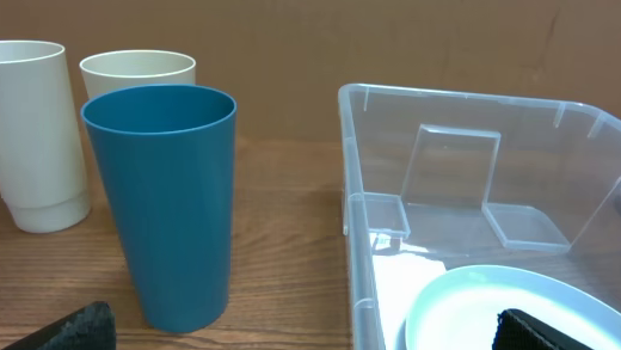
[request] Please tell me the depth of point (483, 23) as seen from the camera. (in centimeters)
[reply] It's about 55.4 centimeters away.
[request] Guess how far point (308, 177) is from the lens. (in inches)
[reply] Around 20.2 inches.
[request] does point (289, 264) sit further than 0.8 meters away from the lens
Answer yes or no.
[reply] no
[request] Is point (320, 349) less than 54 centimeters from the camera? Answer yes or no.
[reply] yes
